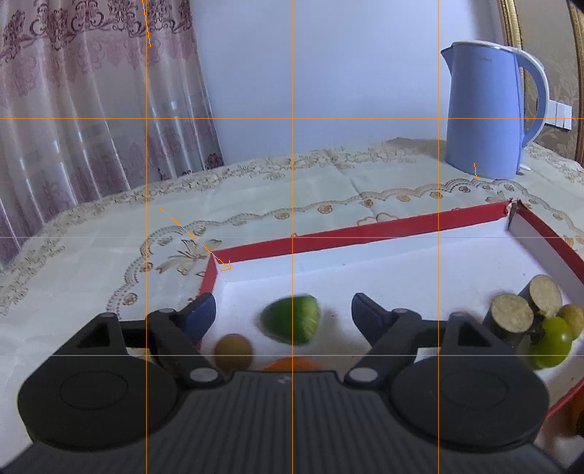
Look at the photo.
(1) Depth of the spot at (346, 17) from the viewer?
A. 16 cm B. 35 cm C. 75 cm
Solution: C
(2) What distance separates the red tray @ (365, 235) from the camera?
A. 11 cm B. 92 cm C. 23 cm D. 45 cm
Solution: C
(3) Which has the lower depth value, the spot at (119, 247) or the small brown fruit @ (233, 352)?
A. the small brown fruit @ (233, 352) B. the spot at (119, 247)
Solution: A
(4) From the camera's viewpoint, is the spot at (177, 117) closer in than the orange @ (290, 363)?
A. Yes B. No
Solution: B
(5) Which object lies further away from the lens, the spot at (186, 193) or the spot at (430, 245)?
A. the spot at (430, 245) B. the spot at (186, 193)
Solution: B
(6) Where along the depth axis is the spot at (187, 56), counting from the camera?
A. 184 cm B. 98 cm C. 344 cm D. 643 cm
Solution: B
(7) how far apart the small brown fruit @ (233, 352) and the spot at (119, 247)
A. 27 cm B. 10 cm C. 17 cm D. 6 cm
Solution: A
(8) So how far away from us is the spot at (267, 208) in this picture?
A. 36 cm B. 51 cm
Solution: A
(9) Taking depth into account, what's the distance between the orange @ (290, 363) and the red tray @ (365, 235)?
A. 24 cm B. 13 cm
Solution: B
